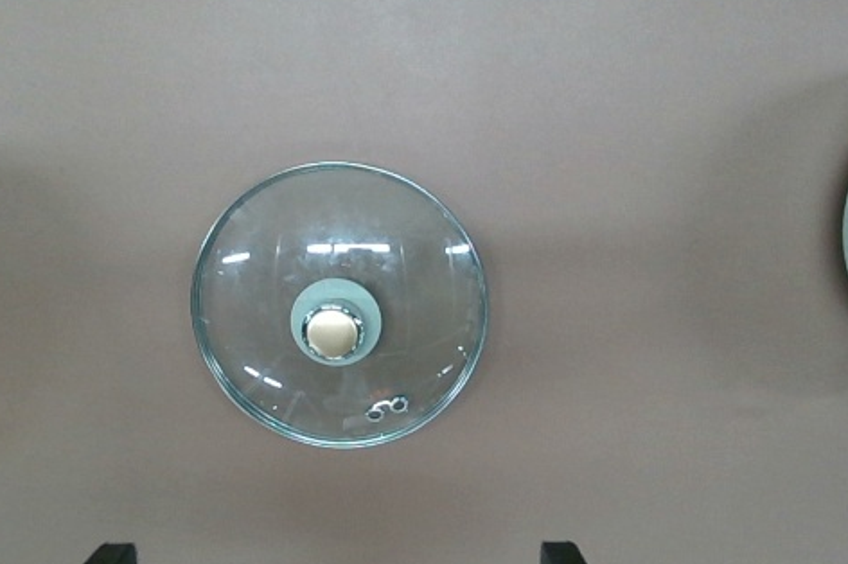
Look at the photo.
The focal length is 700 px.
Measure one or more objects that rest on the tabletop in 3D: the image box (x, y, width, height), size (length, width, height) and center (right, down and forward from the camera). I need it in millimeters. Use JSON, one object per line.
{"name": "glass pot lid", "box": [192, 162, 295, 285], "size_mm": [234, 231, 60], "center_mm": [-68, 31, 536]}

